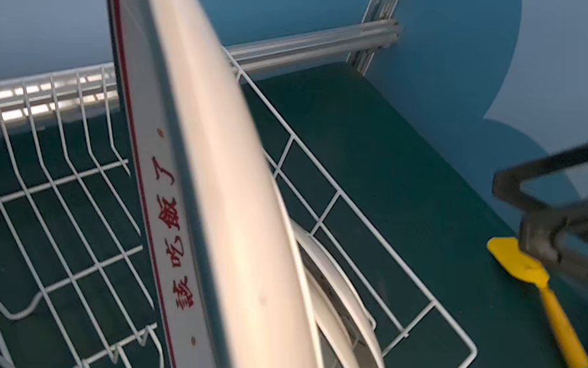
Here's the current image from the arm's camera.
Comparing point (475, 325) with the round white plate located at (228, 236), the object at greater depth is point (475, 325).
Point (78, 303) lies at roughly 17 inches from the camera.
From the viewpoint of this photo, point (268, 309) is 3 inches away.
